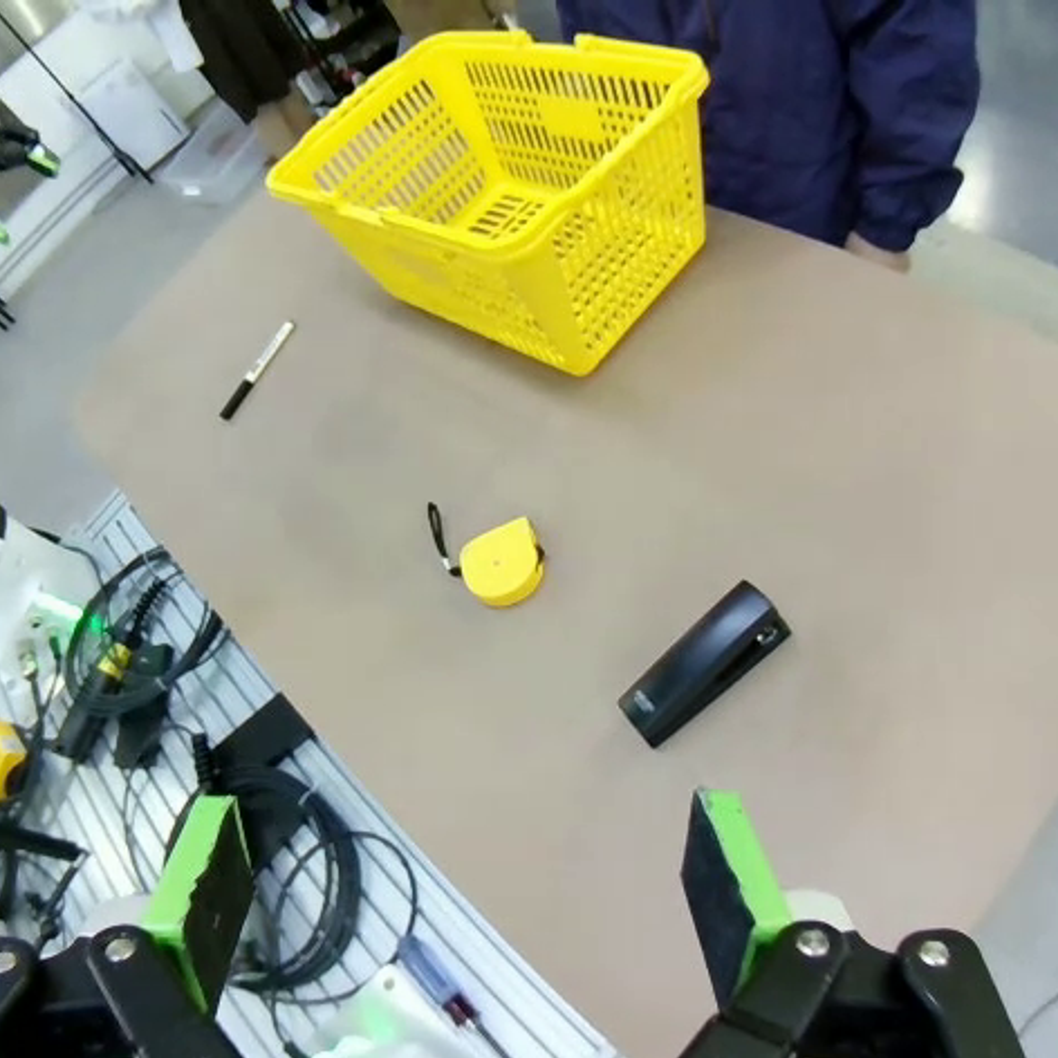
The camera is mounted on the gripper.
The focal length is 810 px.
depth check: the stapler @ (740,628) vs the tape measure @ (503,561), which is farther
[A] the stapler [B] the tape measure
B
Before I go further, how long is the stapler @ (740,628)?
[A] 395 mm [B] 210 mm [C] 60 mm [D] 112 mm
D
